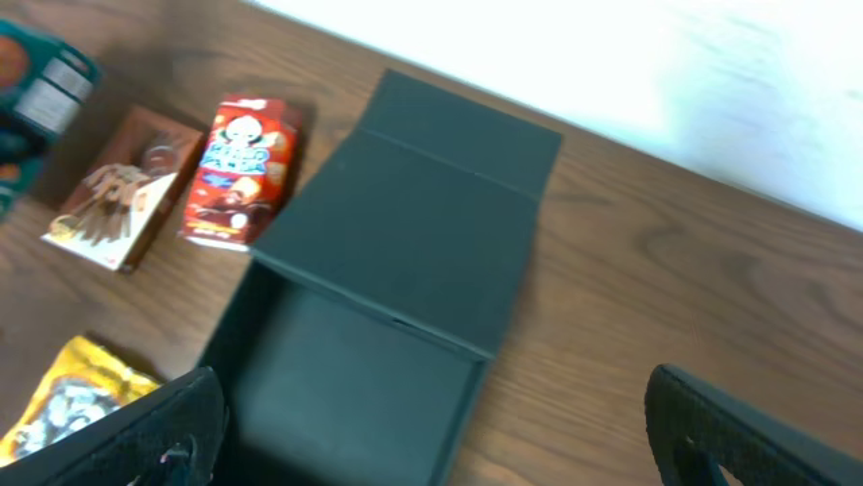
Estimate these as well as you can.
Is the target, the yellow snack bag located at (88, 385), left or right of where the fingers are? Left
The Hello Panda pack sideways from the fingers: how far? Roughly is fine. 17 cm to the left
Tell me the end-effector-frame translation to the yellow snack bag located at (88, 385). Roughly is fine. 28 cm to the left, 19 cm down, 20 cm forward
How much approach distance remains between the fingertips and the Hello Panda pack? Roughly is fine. About 31 cm
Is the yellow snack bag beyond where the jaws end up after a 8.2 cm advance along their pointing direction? Yes
